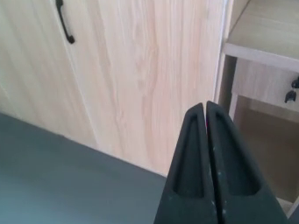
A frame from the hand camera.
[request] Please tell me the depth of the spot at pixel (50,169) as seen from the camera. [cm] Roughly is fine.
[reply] 123
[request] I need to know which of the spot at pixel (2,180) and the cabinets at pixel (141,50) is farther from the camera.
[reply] spot at pixel (2,180)
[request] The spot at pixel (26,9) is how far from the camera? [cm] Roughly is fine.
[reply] 77
